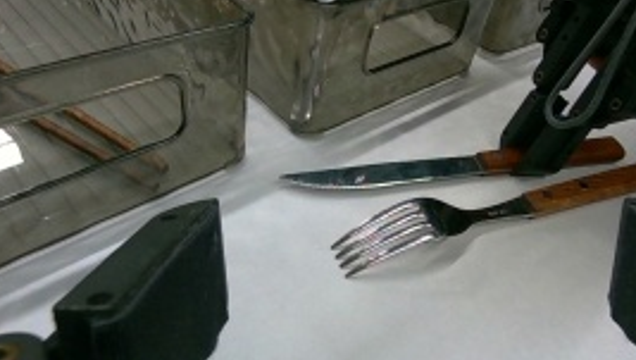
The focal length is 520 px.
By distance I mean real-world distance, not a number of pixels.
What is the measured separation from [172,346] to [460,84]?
299mm

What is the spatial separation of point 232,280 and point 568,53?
0.629 ft

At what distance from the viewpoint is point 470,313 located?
0.684 feet

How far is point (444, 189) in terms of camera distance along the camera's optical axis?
0.865ft

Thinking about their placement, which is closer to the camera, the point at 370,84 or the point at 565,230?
the point at 565,230

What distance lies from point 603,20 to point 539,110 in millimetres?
55

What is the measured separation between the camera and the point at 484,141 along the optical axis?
29.7 cm

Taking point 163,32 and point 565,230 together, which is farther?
point 163,32

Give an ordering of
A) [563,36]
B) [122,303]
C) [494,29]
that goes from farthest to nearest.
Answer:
1. [494,29]
2. [563,36]
3. [122,303]

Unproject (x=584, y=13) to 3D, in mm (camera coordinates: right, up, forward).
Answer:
(125, 79, 231)

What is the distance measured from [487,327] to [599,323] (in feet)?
0.175

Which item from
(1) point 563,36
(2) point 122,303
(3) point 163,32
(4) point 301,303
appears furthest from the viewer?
(3) point 163,32

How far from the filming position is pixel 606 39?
21.5cm

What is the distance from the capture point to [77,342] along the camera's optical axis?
0.067 meters

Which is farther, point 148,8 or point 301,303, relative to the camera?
point 148,8

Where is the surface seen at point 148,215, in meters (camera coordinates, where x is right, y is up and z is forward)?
(-0.071, -0.015, 0.230)

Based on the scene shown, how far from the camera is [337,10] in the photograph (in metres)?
0.231

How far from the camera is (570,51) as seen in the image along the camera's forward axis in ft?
0.801

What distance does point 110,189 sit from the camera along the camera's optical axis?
0.215 m

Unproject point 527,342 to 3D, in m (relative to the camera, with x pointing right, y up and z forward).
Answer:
(0.085, -0.066, 0.201)

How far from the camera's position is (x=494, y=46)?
1.194 ft

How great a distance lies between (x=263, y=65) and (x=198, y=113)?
69mm
